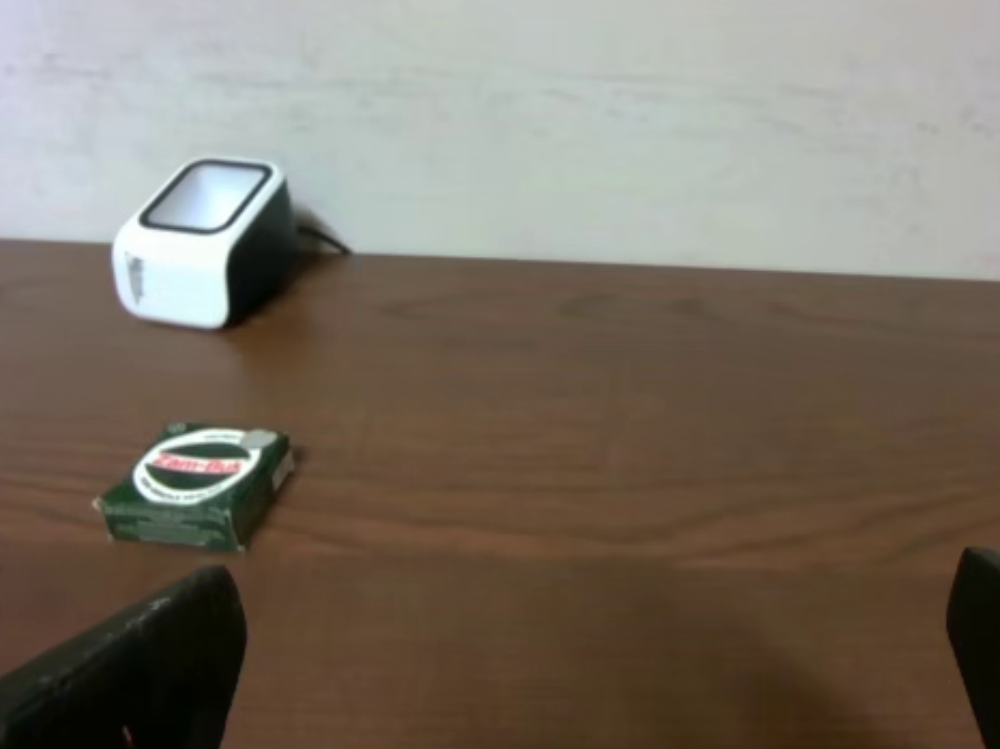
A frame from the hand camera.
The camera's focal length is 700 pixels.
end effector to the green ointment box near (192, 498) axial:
18.6 centimetres.
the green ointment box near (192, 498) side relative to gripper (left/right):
Left.
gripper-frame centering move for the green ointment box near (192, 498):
Left by 17.6 centimetres; down by 11.2 centimetres.
